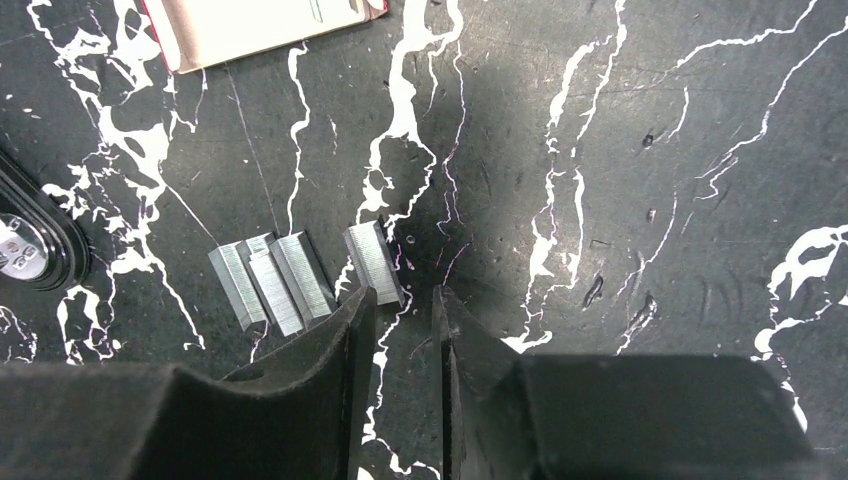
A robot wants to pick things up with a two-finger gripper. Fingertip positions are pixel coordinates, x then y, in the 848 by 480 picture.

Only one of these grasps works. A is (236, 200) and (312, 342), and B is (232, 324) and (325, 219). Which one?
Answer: A

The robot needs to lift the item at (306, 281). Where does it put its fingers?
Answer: [[181, 278], [366, 279]]

